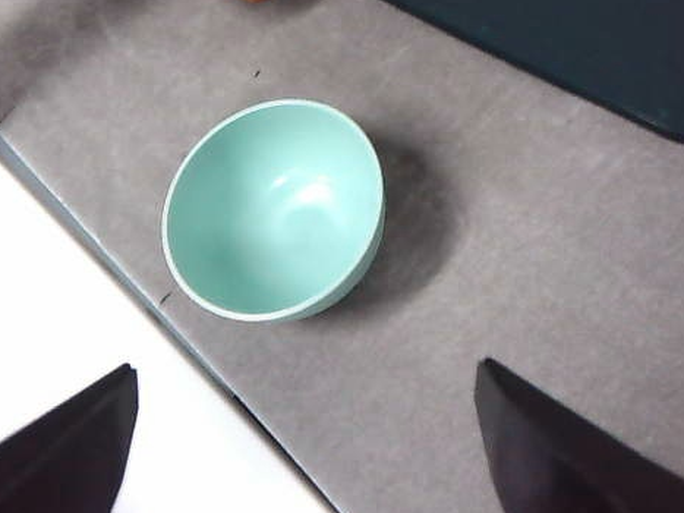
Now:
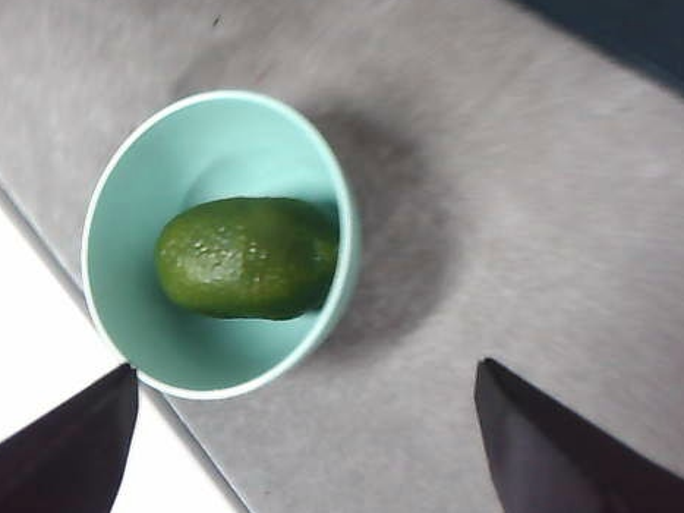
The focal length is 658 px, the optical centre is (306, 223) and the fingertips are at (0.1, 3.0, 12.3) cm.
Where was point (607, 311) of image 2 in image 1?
[565, 260]
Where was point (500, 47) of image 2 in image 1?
[479, 84]
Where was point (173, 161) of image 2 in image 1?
[233, 163]
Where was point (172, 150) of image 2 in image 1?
[234, 151]
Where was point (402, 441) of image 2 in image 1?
[413, 374]
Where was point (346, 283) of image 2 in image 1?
[373, 240]
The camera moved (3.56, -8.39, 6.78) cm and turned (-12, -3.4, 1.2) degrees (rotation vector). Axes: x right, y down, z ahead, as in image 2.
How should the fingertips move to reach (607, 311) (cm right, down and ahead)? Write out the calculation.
In image 1: (565, 260)
Lens distortion: small
Without the rotation = (565, 260) rotated by (12, 3.4, -1.2) degrees = (614, 114)
Shift in y = 114 - 311 = -197 px
Pixels from centre = 114 - 223 = -109 px
Depth = (focal length * move down - pixels from centre * move ahead) / shift = (658 * (-8.39) - (-109) * 6.78) / (-197) = (-5520.62 - (-739.02)) / (-197) = -4781.6 / (-197) = 24.3 cm
Right of the camera = (x - centre x) * depth / focal length = (607 - 306) * 24.3 / 658 = 11.1 cm
Down from the camera = (y - centre y) * depth / focal length = (311 - 223) * 24.3 / 658 = 3.2 cm
From the fingertips = (right, down, depth) - fingertips = (11.1, 3.2, 24.3) - (0.1, 3.0, 12.3) = (11.0, 0.2, 12.0) cm
If I closed now, would that point be between the fingertips? no
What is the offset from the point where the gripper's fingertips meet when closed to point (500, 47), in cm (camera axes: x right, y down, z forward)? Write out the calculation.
In image 1: (479, 84)
Lens distortion: small
Without the rotation = (479, 84) rotated by (12, 3.4, -1.2) degrees = (531, -78)
Shift in y = -78 - 47 = -125 px
Pixels from centre = -78 - 223 = -301 px
Depth = (focal length * move down - pixels from centre * move ahead) / shift = (658 * (-8.39) - (-301) * 6.78) / (-125) = (-5520.62 - (-2040.78)) / (-125) = -3479.84 / (-125) = 27.8 cm
Right of the camera = (x - centre x) * depth / focal length = (500 - 306) * 27.8 / 658 = 8.2 cm
Down from the camera = (y - centre y) * depth / focal length = (47 - 223) * 27.8 / 658 = -7.4 cm
From the fingertips = (right, down, depth) - fingertips = (8.2, -7.4, 27.8) - (0.1, 3.0, 12.3) = (8.1, -10.4, 15.5) cm
If I closed now, would that point be between the fingertips? no
